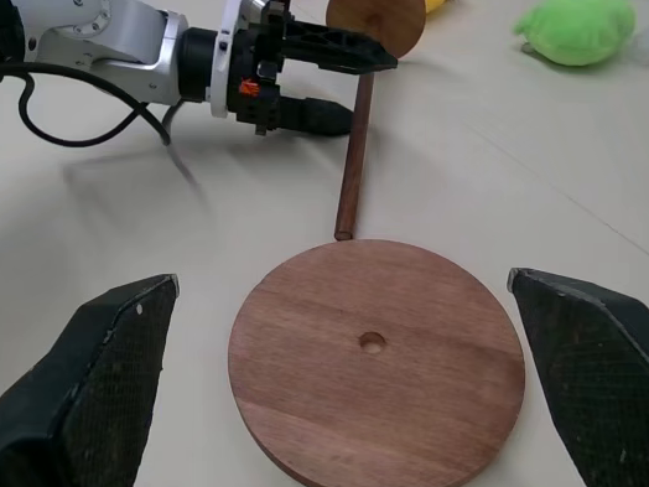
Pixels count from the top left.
Query: Guess how far the surface at <97, 245> is from the lens. (Unit: mm) Digits only.
Result: 309
Query: Straight-line distance, the surface at <457, 81> to the surface at <325, 34>? (Unit: mm) Digits only.
Result: 162
Query: Depth to the surface at <634, 433>, please. (Unit: mm) Digits only.
Result: 67
Query: Estimate how far from the lens the surface at <325, 34> is. (Unit: mm) Digits only.
Result: 328
